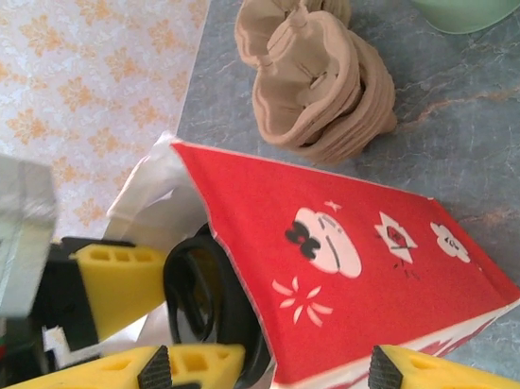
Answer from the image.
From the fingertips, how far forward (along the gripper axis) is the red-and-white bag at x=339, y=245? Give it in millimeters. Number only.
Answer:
84
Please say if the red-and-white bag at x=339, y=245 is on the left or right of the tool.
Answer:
right
